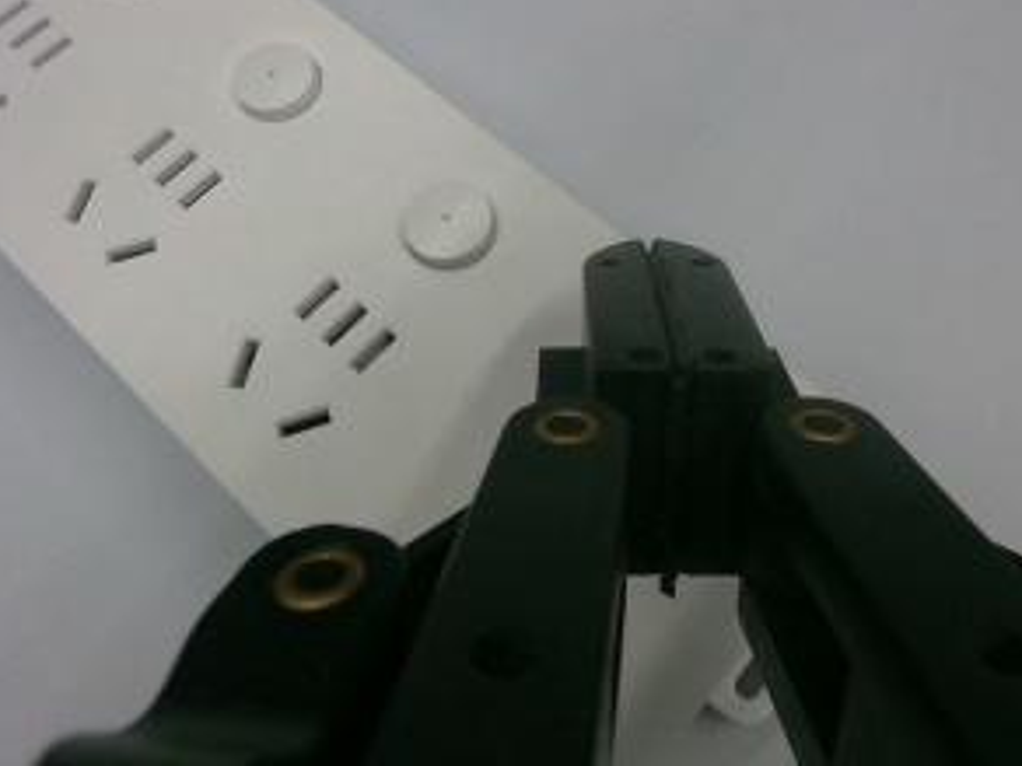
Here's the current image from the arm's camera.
Could a parallel gripper set to 3.2 cm close around the round button at pixel (449, 222)? Return a boolean.

True

What's the depth to the power strip at pixel (299, 250)?

11.9 cm.

Depth of the round button at pixel (449, 222) from the viewer?

11.9 cm.

